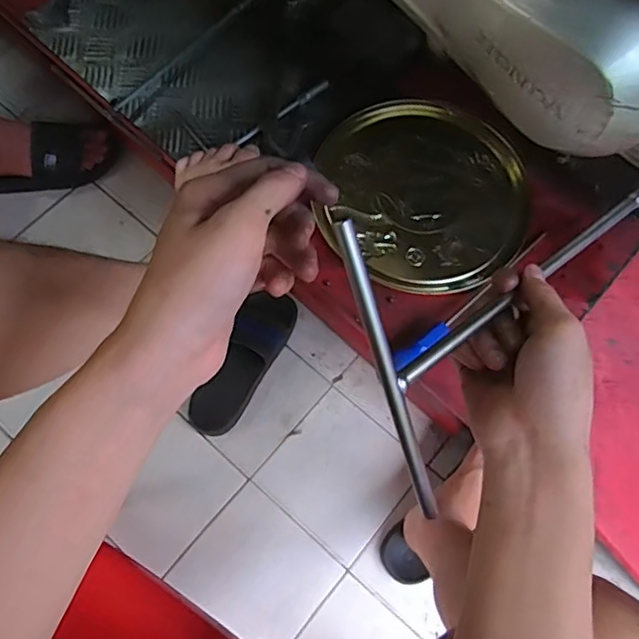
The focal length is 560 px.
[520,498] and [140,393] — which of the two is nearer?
[140,393]

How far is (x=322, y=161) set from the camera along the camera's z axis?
2.241ft

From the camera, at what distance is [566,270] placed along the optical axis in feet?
2.223

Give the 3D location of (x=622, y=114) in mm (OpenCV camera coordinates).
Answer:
(213, -144, 392)

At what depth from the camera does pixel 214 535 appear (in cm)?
82.9

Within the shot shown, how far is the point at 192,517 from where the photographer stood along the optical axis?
83.1 centimetres

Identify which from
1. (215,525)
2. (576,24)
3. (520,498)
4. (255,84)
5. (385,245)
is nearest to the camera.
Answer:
(520,498)

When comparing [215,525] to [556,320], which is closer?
[556,320]

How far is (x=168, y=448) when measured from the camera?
2.774ft

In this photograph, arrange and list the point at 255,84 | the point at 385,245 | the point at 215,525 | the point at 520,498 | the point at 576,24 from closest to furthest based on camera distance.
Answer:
the point at 520,498
the point at 576,24
the point at 385,245
the point at 255,84
the point at 215,525

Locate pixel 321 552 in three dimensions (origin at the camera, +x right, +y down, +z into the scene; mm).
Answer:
(3, 348, 833)

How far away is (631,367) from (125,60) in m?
0.824

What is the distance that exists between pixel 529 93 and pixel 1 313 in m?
0.399

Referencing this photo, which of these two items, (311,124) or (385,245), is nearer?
(385,245)

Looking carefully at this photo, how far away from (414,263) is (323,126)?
0.743ft

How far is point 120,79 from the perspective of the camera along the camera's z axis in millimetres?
717

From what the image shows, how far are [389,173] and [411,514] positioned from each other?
0.482m

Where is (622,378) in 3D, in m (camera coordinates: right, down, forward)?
(0.445, 0.087, 0.819)

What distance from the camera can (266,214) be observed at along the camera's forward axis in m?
0.259

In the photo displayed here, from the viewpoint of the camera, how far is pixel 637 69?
14.76 inches

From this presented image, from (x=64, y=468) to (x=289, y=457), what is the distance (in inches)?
26.10

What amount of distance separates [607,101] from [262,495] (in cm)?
69.4

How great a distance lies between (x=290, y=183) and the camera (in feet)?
0.888
